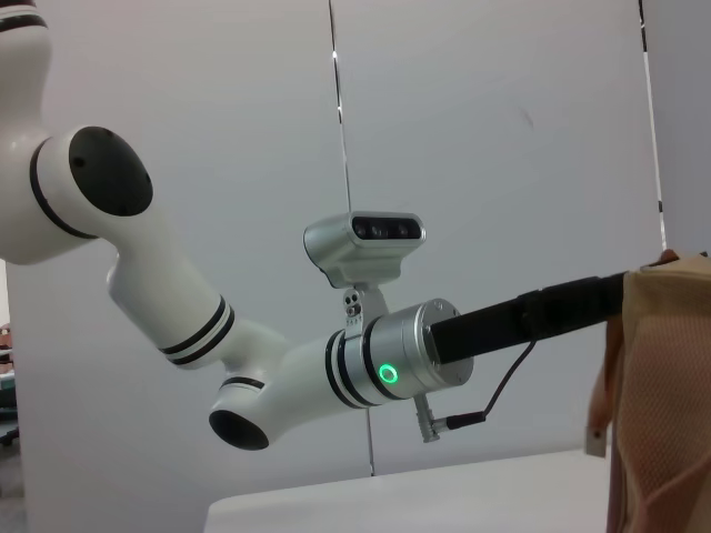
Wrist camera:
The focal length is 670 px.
At what distance from the camera does the surface at 568,60 appear, in centimeters? Answer in JSON. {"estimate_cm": 85}
depth of the surface at 251,121
I need it in centimeters. Answer in JSON. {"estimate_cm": 82}
Determine whether the surface at 362,70 is positioned at a distance of less than 40 centimetres from the camera. Answer in JSON. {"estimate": false}
The surface at 423,253 is how far from the camera, in centimeters? Answer in JSON. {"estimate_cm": 84}
please estimate depth for the surface at 504,485
I need it in centimeters. Answer in JSON. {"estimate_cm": 76}
Guess how far the surface at 422,74 is from the lens. I need it in centimeters. Answer in JSON. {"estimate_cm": 83}
What distance is the surface at 461,87 from the camera at, in centimeters? Answer in JSON. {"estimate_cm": 84}
